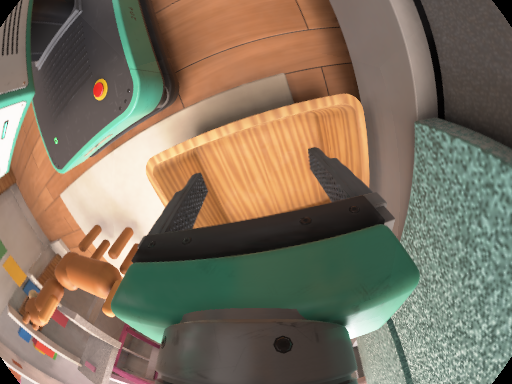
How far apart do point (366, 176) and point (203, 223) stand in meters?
0.456

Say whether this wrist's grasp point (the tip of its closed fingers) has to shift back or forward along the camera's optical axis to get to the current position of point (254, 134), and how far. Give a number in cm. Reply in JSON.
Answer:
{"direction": "forward", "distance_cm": 34.7}

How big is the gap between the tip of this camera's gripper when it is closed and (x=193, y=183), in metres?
0.063

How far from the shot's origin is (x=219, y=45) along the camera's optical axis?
0.414m

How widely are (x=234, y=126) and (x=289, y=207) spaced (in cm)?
41.5

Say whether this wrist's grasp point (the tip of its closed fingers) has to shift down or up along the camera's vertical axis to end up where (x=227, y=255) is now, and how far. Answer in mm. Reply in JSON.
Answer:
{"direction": "down", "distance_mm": 45}

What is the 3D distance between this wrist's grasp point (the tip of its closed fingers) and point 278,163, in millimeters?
405

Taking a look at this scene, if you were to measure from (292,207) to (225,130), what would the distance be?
0.422 metres

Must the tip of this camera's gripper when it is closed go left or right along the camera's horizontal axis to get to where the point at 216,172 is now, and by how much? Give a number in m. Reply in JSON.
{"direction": "left", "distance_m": 0.130}

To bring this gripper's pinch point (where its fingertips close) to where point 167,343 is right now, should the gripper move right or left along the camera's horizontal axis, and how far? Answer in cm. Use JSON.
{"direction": "left", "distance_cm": 2.2}

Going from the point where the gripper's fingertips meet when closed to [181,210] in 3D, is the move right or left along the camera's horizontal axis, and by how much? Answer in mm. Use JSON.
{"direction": "left", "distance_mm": 56}

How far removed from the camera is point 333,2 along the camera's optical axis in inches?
8.23

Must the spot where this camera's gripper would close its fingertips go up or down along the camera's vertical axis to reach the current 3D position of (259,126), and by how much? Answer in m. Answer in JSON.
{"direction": "up", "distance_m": 0.172}

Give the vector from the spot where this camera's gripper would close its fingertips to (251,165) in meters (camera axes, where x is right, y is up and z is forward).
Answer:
(-0.014, 0.063, 0.396)

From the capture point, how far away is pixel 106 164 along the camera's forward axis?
0.577 metres

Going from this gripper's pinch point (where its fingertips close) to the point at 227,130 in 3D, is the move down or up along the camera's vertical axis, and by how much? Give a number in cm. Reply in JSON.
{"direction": "up", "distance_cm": 9.1}

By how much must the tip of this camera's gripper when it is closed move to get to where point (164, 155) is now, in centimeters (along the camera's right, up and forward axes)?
(-19.0, 5.4, 15.9)

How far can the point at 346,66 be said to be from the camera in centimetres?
43.3

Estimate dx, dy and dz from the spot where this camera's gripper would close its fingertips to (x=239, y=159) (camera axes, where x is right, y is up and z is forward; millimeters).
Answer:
(-52, 81, 386)

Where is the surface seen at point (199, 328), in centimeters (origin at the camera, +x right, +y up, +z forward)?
(-1.3, -3.1, 3.2)
